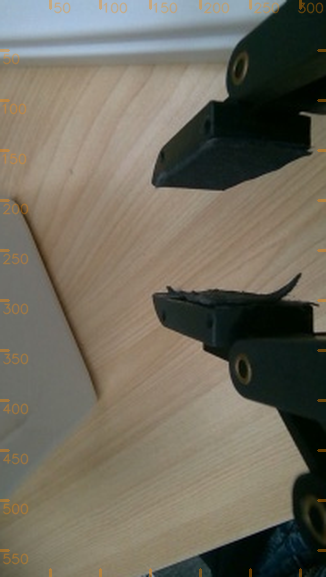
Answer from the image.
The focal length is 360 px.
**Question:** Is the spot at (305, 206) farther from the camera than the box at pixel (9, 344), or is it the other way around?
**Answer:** The box at pixel (9, 344).

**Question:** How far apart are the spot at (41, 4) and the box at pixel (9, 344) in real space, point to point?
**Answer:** 172 mm.

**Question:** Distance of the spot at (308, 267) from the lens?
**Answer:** 167 mm.

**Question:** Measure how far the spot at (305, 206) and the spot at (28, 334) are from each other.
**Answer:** 161 mm.

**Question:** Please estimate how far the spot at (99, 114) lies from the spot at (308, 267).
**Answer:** 137 mm.

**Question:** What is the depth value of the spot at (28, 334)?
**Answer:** 205 mm.

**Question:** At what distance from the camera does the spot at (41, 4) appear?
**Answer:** 163 mm.

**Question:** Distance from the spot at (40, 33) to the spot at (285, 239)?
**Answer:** 157 mm.

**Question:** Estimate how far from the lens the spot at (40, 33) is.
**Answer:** 168 mm.

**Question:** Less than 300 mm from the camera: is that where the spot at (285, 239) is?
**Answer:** Yes.

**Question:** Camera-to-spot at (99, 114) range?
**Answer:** 193 mm.

